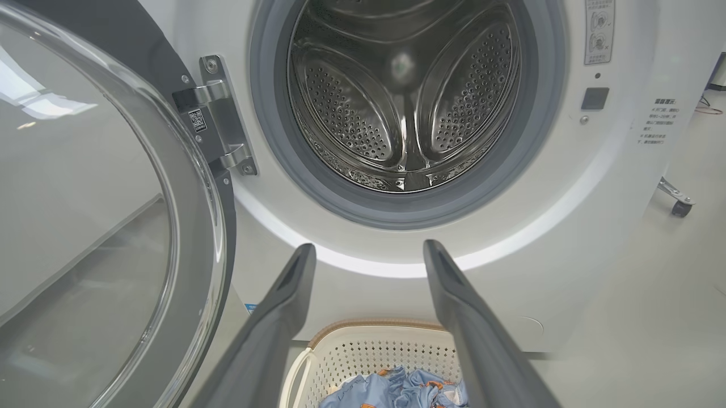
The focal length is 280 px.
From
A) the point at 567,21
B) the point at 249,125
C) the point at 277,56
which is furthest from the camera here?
the point at 249,125

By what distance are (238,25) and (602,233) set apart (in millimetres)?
493

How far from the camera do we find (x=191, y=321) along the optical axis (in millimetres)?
199

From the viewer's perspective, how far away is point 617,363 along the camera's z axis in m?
0.50

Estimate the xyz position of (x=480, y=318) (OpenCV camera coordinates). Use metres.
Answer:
(0.032, 0.027, 0.074)

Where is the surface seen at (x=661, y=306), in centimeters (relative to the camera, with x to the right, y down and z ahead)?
(66.4, 20.1, 58.7)

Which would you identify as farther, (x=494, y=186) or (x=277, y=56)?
(x=494, y=186)

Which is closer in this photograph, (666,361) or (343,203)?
(343,203)

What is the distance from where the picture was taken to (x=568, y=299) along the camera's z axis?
1.366 ft

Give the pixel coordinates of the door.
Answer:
(84,226)

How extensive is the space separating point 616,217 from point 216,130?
19.13 inches

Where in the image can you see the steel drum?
(352, 102)

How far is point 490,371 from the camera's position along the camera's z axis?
0.06 meters

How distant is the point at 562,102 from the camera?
0.29 metres

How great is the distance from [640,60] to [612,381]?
53.2 centimetres

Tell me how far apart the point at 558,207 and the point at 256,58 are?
40.0cm

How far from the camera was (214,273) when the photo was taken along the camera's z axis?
211 mm

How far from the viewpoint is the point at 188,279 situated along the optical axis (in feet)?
0.71

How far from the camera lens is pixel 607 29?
24.6 centimetres
